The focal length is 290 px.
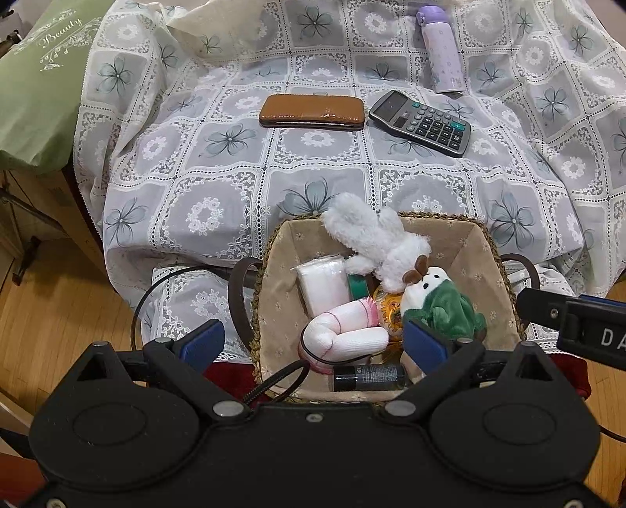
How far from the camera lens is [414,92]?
457 millimetres

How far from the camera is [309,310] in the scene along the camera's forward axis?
300 mm

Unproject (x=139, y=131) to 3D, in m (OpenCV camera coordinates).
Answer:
(-0.289, -0.201, 0.383)

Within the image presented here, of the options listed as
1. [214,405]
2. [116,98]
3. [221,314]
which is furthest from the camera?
[116,98]

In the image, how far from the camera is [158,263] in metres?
0.32

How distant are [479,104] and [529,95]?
10.6 centimetres

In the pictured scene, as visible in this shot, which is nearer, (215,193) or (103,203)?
(215,193)

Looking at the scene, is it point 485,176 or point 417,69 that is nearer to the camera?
point 485,176

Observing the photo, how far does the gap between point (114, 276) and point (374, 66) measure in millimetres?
586

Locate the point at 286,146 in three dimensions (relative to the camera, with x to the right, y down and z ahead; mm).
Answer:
(-37, -138, 354)

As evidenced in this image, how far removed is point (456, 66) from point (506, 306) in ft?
1.49

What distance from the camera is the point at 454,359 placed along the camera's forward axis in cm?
8.1

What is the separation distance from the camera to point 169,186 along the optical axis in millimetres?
327

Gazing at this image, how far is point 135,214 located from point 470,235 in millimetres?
393

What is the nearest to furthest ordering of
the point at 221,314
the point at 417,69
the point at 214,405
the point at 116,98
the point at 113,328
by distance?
1. the point at 214,405
2. the point at 221,314
3. the point at 116,98
4. the point at 417,69
5. the point at 113,328

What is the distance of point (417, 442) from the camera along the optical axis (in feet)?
0.16

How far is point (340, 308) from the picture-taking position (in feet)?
0.82

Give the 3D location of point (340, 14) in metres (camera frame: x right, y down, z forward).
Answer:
(0.046, -0.453, 0.409)

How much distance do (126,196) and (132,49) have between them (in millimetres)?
283

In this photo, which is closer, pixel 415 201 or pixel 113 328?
pixel 415 201

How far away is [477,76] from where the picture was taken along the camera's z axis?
0.46m

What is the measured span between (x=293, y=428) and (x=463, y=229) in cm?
29.4

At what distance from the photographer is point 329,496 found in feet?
0.12
